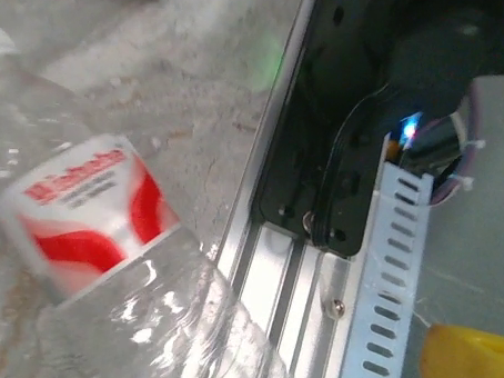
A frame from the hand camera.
I'm curious how wide the red-and-white label is. roughly 5.8 cm
Looking at this photo, what's the depth of the red-and-white label? roughly 15.9 cm
